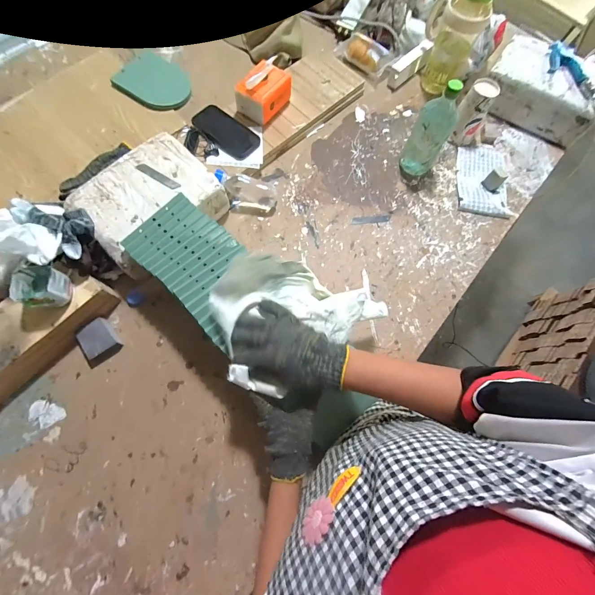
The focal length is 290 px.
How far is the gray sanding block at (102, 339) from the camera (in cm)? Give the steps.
Edges: (87, 324), (108, 359)
Real span across the view ≈ 7.9 cm
Span in pixels = √((108 - 87)² + (359 - 324)²) = 41 px
Distance = focal length · real span / span in pixels = 290 · 7.9 / 41 = 55.9 cm
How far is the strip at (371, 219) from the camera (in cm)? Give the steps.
Edges: (352, 221), (390, 218)
Real span across the view ≈ 9.2 cm
Span in pixels = √((390 - 352)² + (221 - 218)²) = 38 px
Distance = focal length · real span / span in pixels = 290 · 9.2 / 38 = 70.2 cm
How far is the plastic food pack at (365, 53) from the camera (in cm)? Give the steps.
Edges: (340, 42), (385, 70)
Real span across the view ≈ 15.5 cm
Span in pixels = √((385 - 340)² + (70 - 42)²) = 53 px
Distance = focal length · real span / span in pixels = 290 · 15.5 / 53 = 84.8 cm
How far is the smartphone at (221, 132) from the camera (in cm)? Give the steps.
Edges: (199, 111), (252, 152)
Real span across the view ≈ 16.4 cm
Span in pixels = √((252 - 199)² + (152 - 111)²) = 67 px
Distance = focal length · real span / span in pixels = 290 · 16.4 / 67 = 71.0 cm
